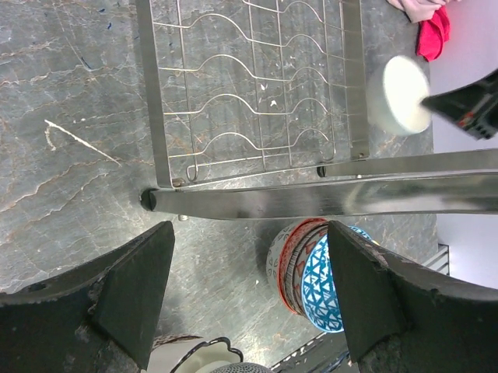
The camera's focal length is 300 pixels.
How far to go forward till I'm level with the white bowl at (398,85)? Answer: 0.325 m.
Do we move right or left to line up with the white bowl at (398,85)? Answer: Right.
